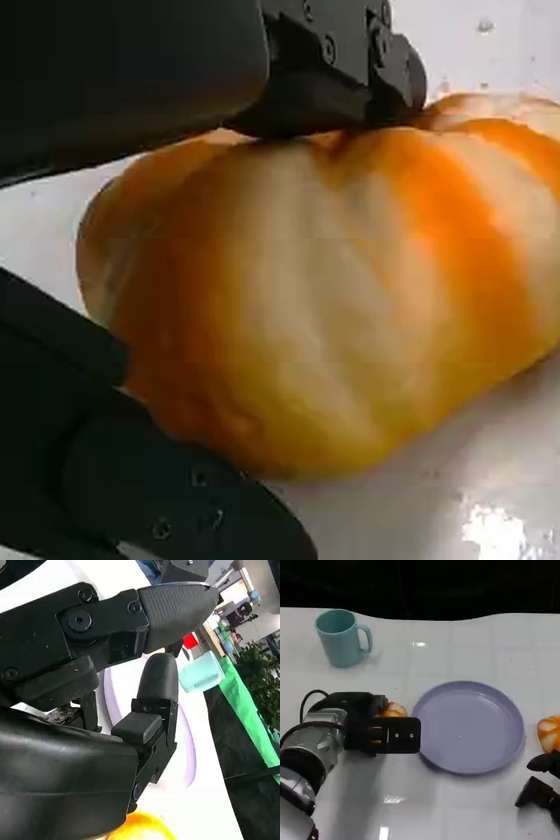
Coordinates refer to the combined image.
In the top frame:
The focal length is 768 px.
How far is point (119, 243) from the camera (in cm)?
13.7
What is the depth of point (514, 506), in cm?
13.1
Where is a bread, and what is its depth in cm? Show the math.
Pixel: (361, 291)
Endpoints: (328, 133), (382, 460)
Span in the image = sqrt((382 - 328)^2 + (460 - 133)^2) = 331 px
True span ≈ 5.7 cm
Depth = focal length * true span / span in the image = 768 * 5.7 / 331 = 13.2 cm
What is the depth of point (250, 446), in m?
0.128
